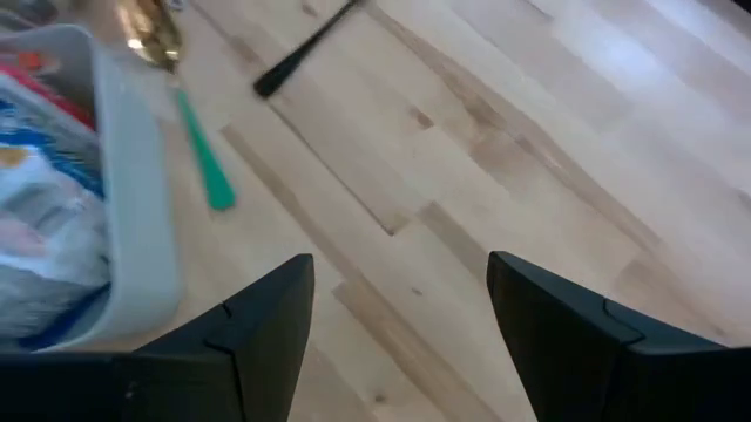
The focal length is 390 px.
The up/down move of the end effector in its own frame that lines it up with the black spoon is 4.2 cm up.
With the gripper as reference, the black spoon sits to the left.
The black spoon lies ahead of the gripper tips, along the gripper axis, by 23.3 cm.
